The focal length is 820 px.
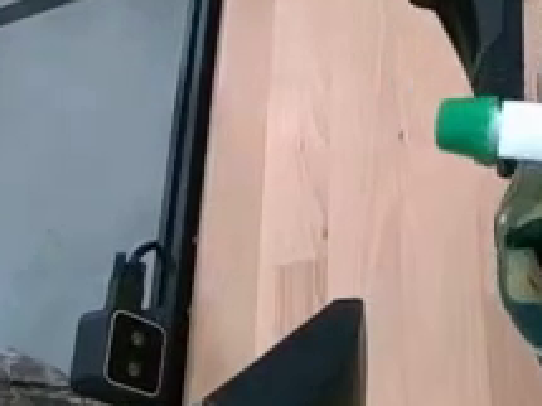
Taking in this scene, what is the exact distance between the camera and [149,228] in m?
0.565

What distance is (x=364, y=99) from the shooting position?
1.711ft

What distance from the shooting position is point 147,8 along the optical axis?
2.062 meters

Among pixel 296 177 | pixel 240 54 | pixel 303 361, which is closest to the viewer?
pixel 303 361

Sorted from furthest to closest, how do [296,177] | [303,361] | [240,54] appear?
[240,54] → [296,177] → [303,361]

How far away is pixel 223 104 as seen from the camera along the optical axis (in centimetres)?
58.5

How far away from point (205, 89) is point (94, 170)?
4.438 feet

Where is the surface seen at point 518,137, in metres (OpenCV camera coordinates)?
(0.054, -0.014, 0.174)

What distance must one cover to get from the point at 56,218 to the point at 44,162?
169mm

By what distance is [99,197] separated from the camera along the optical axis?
186.6 cm

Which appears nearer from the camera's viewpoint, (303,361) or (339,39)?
(303,361)

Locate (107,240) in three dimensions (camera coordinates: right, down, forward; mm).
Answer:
(-327, 78, 1796)

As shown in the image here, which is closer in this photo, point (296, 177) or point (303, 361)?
point (303, 361)

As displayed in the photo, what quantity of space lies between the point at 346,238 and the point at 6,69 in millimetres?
1921

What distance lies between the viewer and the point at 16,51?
7.385ft

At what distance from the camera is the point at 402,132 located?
1.626ft

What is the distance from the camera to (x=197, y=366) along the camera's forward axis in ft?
1.645

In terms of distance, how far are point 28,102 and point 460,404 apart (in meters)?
1.884

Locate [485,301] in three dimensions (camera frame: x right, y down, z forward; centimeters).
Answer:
(11.3, 5.2, 42.1)

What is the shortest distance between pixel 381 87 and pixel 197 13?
18.0 centimetres

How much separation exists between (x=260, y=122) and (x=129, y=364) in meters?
0.181

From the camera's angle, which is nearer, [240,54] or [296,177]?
[296,177]

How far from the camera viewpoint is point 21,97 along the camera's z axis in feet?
7.068
